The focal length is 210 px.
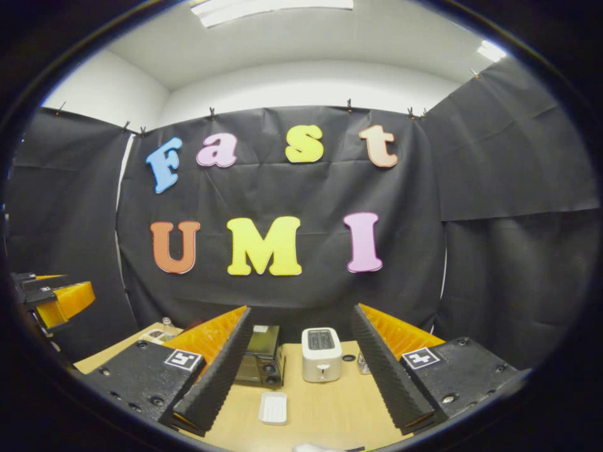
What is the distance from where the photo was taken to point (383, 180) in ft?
3.052

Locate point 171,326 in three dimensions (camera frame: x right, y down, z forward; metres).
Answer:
(-0.477, 0.419, 0.538)

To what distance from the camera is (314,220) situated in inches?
36.36

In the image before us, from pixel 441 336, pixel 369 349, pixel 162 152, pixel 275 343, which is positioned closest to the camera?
pixel 369 349

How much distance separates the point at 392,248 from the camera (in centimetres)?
87.8

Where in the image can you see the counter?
(323,414)

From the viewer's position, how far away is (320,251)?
894 mm

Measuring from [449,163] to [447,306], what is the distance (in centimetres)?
81.4

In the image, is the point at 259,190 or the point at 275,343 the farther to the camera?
the point at 259,190

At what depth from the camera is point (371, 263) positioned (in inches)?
34.11

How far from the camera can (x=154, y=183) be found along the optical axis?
94.2cm

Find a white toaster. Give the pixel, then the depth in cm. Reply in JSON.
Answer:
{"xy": [320, 355], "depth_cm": 47.6}

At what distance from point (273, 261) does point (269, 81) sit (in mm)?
1412

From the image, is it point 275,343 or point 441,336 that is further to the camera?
point 441,336

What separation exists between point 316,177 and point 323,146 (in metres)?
0.211

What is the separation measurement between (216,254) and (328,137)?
0.901 m

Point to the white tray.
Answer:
(274, 408)

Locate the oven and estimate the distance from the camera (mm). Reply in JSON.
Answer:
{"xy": [261, 365], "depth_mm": 406}

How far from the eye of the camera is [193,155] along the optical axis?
3.215ft

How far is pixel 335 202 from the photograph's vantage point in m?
0.924

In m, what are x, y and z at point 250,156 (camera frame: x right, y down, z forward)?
(-0.265, -0.419, 0.979)
